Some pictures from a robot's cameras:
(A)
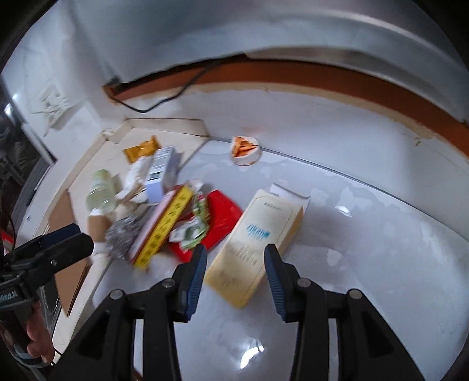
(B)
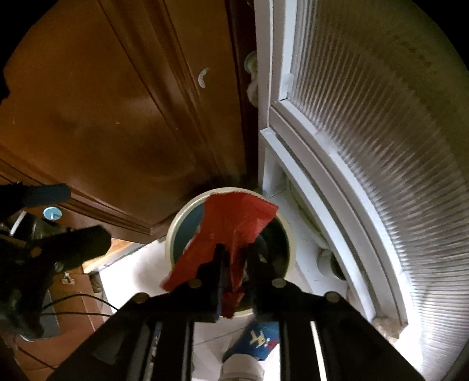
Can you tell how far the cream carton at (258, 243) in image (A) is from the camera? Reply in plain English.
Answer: The picture puts the cream carton at (258, 243) in image (A) at a depth of 155 mm.
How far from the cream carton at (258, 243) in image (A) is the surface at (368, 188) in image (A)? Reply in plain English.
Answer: A straight line from the surface at (368, 188) in image (A) to the cream carton at (258, 243) in image (A) would be 172 mm long.
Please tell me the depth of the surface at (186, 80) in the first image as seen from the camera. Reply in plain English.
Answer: The surface at (186, 80) in the first image is at a depth of 231 mm.
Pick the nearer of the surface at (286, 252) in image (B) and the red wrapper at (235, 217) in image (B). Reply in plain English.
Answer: In the comparison between the surface at (286, 252) in image (B) and the red wrapper at (235, 217) in image (B), the closer to the camera is the red wrapper at (235, 217) in image (B).
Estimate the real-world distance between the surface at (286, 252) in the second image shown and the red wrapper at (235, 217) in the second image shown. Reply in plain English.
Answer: The Euclidean distance from the surface at (286, 252) in the second image shown to the red wrapper at (235, 217) in the second image shown measures 224 mm.
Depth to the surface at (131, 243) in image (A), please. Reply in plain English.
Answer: Measured from the camera, the surface at (131, 243) in image (A) is 220 mm away.
